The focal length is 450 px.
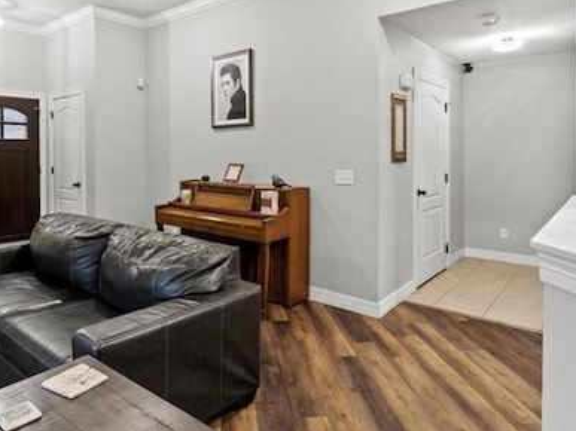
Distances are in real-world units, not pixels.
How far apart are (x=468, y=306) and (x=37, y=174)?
5.14 m

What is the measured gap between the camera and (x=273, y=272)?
3.92 m

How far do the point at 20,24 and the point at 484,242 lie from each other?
20.7 ft

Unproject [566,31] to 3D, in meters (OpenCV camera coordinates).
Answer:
(2.48, -1.66, 4.10)

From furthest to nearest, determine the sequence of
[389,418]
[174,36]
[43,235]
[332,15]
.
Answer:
[174,36] > [332,15] > [43,235] > [389,418]

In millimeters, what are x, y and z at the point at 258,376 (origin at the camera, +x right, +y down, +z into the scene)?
(-160, 815, 2354)

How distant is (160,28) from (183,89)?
2.96ft

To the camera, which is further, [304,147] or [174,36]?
[174,36]

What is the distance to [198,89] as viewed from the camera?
467 cm

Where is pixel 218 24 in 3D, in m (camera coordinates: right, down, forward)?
(-0.73, -1.97, 4.45)

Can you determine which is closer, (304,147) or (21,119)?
(304,147)

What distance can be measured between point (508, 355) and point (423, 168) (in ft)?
6.23

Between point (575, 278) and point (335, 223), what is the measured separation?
111 inches

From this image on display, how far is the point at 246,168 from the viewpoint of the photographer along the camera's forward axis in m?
4.36

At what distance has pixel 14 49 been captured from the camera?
5260 millimetres

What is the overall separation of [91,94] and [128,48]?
2.41 ft

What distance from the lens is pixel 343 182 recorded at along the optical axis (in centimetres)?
376

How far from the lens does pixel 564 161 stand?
16.6 ft

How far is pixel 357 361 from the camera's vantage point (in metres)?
2.92

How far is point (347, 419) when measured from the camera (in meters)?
2.29

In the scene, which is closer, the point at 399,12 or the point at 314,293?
the point at 399,12

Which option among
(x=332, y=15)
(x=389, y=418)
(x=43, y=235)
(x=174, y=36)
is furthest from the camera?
(x=174, y=36)

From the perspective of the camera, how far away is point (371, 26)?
137 inches
